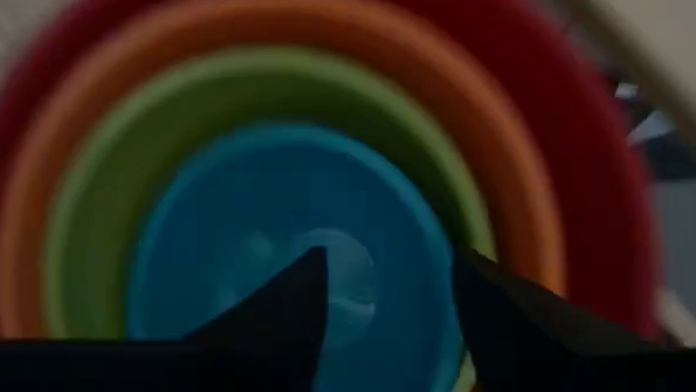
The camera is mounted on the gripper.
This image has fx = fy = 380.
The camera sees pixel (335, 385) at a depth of 17.4 cm.
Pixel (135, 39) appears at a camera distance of 14.9 cm.
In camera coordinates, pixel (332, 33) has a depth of 15.2 cm.
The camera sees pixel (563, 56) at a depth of 13.2 cm.
